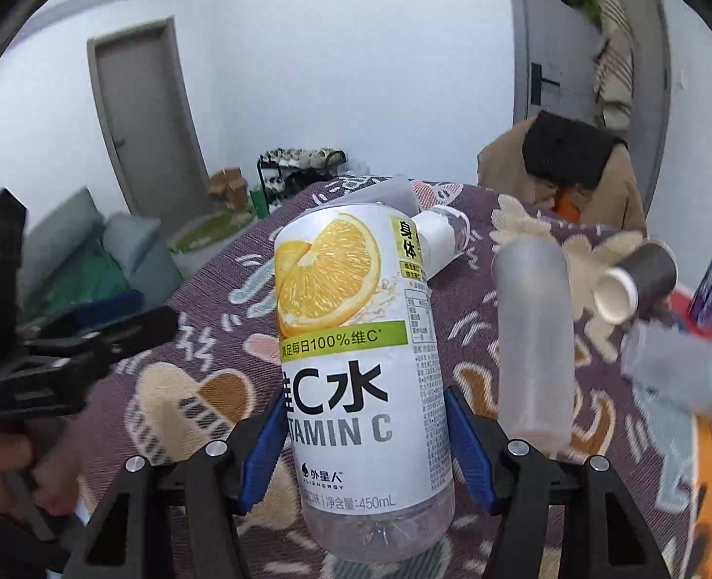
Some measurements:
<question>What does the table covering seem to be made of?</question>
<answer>Fabric.</answer>
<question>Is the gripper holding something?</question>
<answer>Yes, it is.</answer>
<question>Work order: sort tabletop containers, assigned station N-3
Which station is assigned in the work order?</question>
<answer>The assigned station is N-3.</answer>
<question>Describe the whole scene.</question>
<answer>A gripper with black and blue fingers holds a labelled drink bottle over a table covered with a patterned purple cloth. Several cups and other containers lie on the cloth, and another gripper is visible at the left. Behind the table are white walls, grey doors, a shoe rack and a chair with clothing draped over it.</answer>
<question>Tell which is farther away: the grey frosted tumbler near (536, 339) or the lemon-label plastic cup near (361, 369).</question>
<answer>The grey frosted tumbler</answer>
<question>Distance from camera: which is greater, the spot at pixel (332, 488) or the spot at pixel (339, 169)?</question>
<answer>The spot at pixel (339, 169)</answer>
